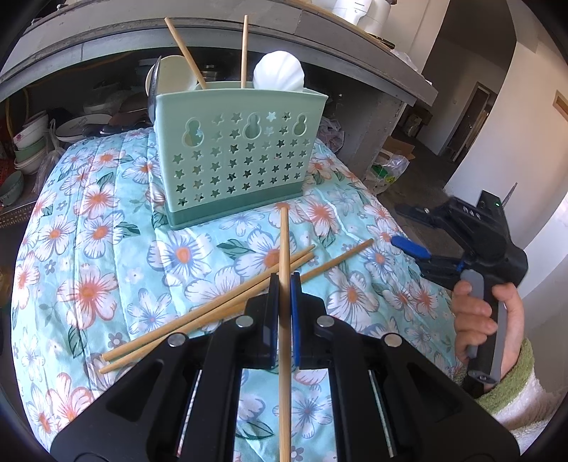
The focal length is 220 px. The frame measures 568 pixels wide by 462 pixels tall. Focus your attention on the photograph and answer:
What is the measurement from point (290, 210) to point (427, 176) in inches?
104.99

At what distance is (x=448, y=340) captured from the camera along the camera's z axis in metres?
0.192

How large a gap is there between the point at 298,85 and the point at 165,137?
13.2 cm

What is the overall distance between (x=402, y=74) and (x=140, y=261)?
2.171 ft

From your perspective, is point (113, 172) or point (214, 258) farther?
point (113, 172)

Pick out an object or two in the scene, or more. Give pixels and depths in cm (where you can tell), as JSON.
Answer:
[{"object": "wooden chopstick", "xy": [284, 248], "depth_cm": 12.8}, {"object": "grey counter", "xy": [106, 32]}, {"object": "green star-holed utensil basket", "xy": [238, 156], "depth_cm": 20.0}, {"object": "floral cloth", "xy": [106, 220], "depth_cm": 17.6}]

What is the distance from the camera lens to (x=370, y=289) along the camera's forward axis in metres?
0.217

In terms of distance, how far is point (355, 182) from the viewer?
38.2cm

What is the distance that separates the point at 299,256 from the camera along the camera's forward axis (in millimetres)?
218

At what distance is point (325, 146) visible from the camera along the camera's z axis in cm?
45.1

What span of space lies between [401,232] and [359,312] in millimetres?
190

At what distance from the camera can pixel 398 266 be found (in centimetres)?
26.2

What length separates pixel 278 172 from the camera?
0.807 ft

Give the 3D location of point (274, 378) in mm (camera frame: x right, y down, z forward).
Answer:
(-8, 114, 135)

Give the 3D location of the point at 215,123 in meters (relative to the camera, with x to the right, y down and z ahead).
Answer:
(-0.059, -0.085, 0.161)

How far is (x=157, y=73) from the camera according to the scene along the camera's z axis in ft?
0.355

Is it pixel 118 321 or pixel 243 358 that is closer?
pixel 243 358

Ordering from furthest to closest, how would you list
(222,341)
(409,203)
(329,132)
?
(409,203) > (329,132) > (222,341)
